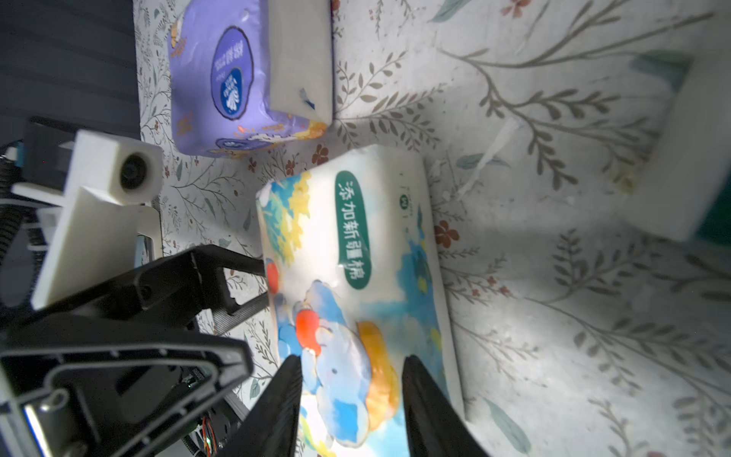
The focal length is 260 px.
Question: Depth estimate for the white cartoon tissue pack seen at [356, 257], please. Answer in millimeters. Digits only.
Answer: 104

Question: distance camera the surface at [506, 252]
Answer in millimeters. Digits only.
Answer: 123

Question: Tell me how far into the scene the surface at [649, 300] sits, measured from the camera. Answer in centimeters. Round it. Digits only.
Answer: 10

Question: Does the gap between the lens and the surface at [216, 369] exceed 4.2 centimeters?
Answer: Yes

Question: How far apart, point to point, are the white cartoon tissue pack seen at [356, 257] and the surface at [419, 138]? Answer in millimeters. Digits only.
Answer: 79

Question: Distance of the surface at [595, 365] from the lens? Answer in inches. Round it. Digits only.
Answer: 4

